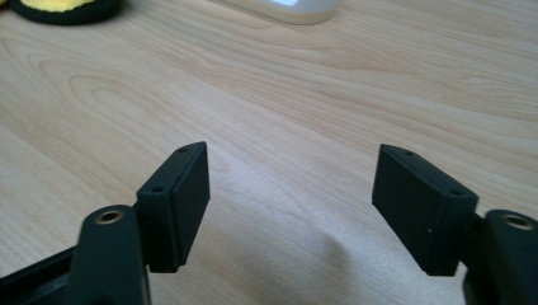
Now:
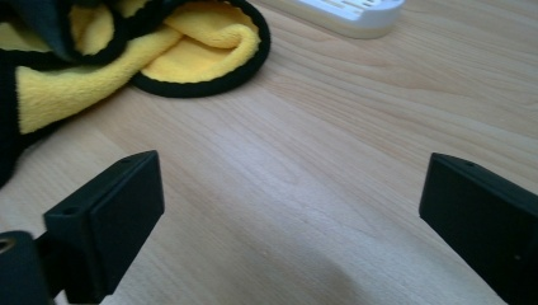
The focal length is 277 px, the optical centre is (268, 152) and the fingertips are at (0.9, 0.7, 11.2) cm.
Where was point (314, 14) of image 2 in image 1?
[253, 3]
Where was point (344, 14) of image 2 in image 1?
[282, 1]
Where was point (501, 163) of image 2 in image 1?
[438, 135]
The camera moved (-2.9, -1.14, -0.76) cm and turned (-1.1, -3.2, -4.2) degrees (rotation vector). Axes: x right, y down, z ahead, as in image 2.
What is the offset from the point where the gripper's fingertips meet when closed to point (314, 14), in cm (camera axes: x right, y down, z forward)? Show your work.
Same point in image 1: (253, 3)
Lens distortion: small
Corrected for the turn = (253, 3) rotated by (1.1, 3.2, 4.2) degrees = (280, -4)
Shift in x = 280 − 314 = -34 px
Pixels from centre = 280 − 268 = 12 px
Depth = (focal length × move right − pixels from centre × move ahead) ÷ shift = (277 × (-2.9) − 12 × (-0.76)) ÷ (-34) = (-803.3 − (-9.12)) ÷ (-34) = -794.18 ÷ (-34) = 23.4 cm
Right of the camera = (x − centre x) × depth ÷ focal length = (314 − 268) × 23.4 ÷ 277 = 3.9 cm
Down from the camera = (y − centre y) × depth ÷ focal length = (14 − 152) × 23.4 ÷ 277 = -11.7 cm
From the fingertips = (right, down, depth) − fingertips = (3.9, -11.7, 23.4) − (0.9, 0.7, 11.2) = (3.0, -12.4, 12.2) cm
Between the fingers? no
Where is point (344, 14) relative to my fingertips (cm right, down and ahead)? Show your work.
Same point in image 1: (282, 1)
Lens distortion: small
Corrected for the turn = (282, 1) rotated by (1.1, 3.2, 4.2) degrees = (309, -5)
Shift in x = 309 − 344 = -35 px
Pixels from centre = 309 − 268 = 41 px
Depth = (focal length × move right − pixels from centre × move ahead) ÷ shift = (277 × (-2.9) − 41 × (-0.76)) ÷ (-35) = (-803.3 − (-31.16)) ÷ (-35) = -772.14 ÷ (-35) = 22.1 cm
Right of the camera = (x − centre x) × depth ÷ focal length = (344 − 268) × 22.1 ÷ 277 = 6.1 cm
Down from the camera = (y − centre y) × depth ÷ focal length = (14 − 152) × 22.1 ÷ 277 = -11.0 cm
From the fingertips = (right, down, depth) − fingertips = (6.1, -11.0, 22.1) − (0.9, 0.7, 11.2) = (5.2, -11.7, 10.9) cm
Between the fingers? no
